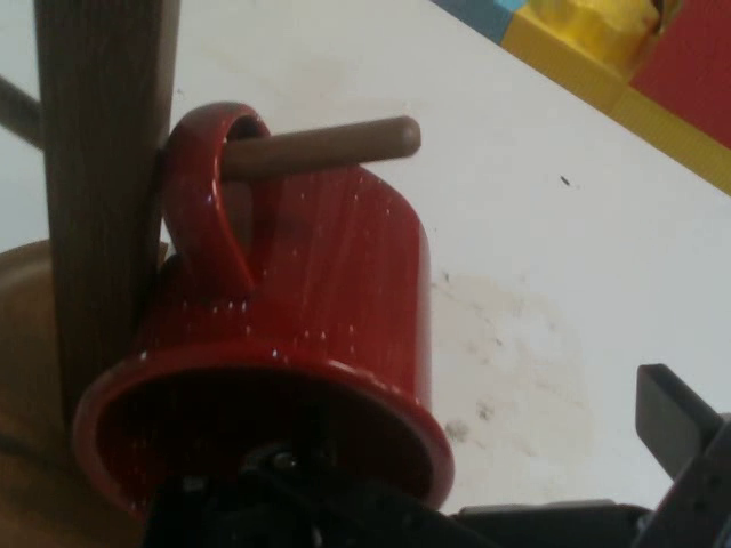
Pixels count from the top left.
the surface at x=62, y=424 distance to camera: 25.1 cm
the surface at x=713, y=323 distance to camera: 40.8 cm
the surface at x=206, y=311 distance to camera: 16.8 cm
the surface at x=133, y=89 distance to camera: 14.4 cm
the surface at x=78, y=477 distance to camera: 24.2 cm
